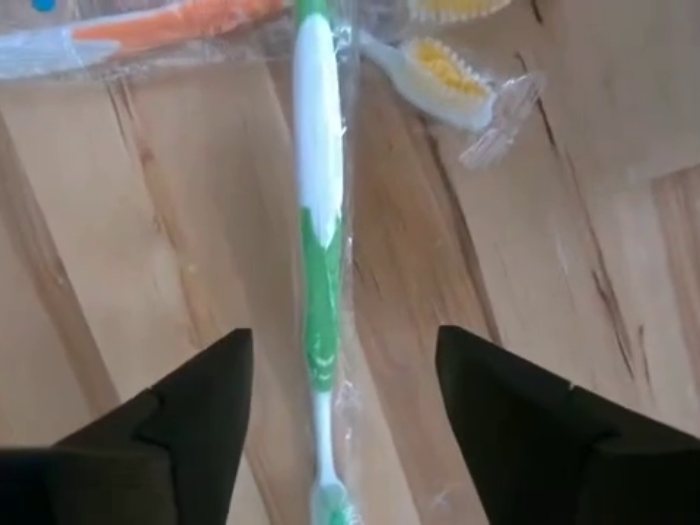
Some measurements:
**Question:** Which way, left or right in the camera view, would the orange-and-white toothbrush at (31, 53) need to slide to close the horizontal gap with the white-and-green toothbrush at (317, 94)?
**Answer:** right

**Question:** Suppose the picture is mirrored left-to-right. Is the orange-and-white toothbrush at (31, 53) then to the left or right of the white-and-green toothbrush at (317, 94)?
**Answer:** right

